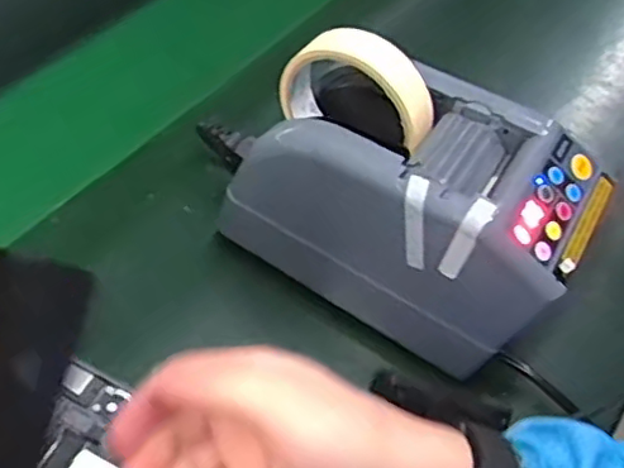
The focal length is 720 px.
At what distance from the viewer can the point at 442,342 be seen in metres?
0.444

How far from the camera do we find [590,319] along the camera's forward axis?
0.527m

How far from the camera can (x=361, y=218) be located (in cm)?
41.5

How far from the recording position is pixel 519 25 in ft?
2.462

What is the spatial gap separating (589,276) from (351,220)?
0.230 meters

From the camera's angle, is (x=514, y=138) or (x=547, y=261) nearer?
(x=547, y=261)

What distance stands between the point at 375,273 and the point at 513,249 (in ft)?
0.304

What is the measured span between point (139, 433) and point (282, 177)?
0.180 m

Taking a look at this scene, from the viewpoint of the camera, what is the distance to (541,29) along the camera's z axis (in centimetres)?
73.7

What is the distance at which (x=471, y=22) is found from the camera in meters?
0.794

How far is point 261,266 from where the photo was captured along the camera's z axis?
49.3cm

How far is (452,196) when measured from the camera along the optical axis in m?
0.385

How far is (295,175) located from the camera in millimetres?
423

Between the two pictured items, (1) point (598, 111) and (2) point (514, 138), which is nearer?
(2) point (514, 138)

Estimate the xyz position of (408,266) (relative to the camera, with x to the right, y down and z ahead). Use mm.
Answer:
(56, 19, 416)

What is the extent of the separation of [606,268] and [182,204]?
0.331 meters

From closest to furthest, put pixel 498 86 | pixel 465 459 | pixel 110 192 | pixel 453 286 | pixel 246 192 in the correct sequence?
pixel 465 459 → pixel 453 286 → pixel 246 192 → pixel 110 192 → pixel 498 86

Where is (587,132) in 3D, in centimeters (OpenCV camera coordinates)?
(24.9, -9.2, 65.1)

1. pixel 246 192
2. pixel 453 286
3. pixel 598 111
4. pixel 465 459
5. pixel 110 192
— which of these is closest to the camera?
pixel 465 459

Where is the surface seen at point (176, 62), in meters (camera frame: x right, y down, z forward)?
(-0.118, -0.149, 0.623)

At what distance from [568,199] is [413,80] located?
0.112 meters

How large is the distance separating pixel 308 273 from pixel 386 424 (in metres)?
0.178

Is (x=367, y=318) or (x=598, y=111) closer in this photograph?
(x=367, y=318)
